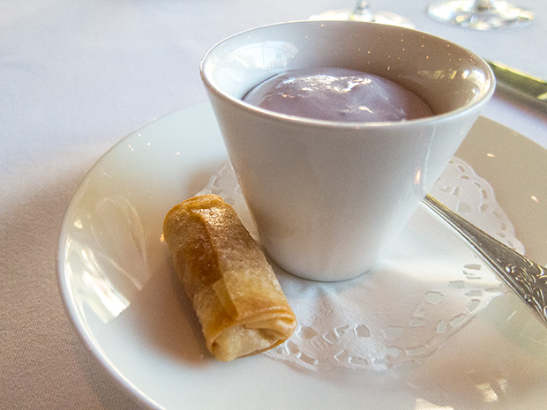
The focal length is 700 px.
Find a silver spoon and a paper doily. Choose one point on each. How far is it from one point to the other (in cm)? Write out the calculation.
Silver spoon: at (501, 260), depth: about 20.3 cm
Paper doily: at (395, 287), depth: about 20.7 cm
Difference in the image plane: about 3.1 cm
Depth difference = 20.7 - 20.3 = 0.4 cm
Distance = sqrt(difference in the image plane^2 + depth difference^2) = sqrt(3.1^2 + 0.4^2) = 3.1 cm
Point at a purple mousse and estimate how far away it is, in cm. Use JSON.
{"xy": [338, 95], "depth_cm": 19.3}
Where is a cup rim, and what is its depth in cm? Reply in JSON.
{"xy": [348, 123], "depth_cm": 16.1}
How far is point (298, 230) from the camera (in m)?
0.198
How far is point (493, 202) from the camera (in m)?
0.235
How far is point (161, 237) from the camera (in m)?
0.214
